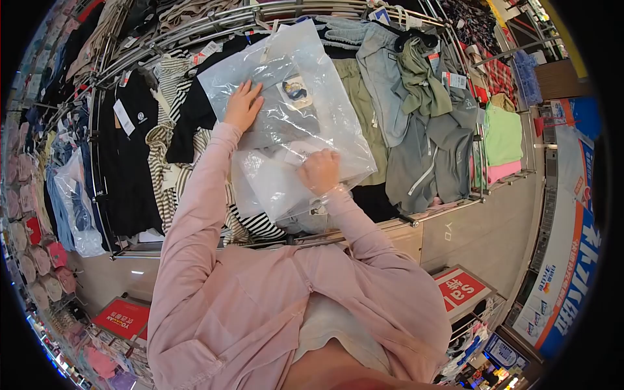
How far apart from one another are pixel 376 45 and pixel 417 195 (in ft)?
1.68

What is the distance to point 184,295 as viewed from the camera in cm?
19.5

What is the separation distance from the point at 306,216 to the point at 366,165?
0.23 meters

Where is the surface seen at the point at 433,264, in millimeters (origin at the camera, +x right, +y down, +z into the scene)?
(1298, 801, 1532)

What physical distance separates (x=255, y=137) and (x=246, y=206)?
0.19m

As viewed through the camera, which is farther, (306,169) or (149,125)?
(149,125)

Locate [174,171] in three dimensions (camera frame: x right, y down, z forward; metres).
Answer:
(-0.389, -0.038, 0.519)

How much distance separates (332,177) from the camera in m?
0.47

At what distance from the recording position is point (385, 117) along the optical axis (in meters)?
0.55

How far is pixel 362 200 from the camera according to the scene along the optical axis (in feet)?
2.05

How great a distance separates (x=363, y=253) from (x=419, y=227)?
52.77 inches

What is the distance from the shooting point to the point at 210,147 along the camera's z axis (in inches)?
13.76

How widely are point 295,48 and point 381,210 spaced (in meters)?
0.55

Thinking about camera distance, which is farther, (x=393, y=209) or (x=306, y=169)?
(x=393, y=209)

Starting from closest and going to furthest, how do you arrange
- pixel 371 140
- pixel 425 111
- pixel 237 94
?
pixel 237 94
pixel 425 111
pixel 371 140

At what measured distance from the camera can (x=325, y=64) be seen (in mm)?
432

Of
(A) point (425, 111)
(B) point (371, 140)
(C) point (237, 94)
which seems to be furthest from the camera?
(B) point (371, 140)

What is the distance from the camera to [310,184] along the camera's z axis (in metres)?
0.46

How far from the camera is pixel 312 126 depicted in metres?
0.47

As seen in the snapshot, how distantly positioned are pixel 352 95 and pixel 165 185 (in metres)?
0.65

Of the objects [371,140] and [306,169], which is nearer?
[306,169]

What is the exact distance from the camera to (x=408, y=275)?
27.4cm

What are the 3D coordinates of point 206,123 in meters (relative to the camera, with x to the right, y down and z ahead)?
(-0.262, -0.165, 0.489)
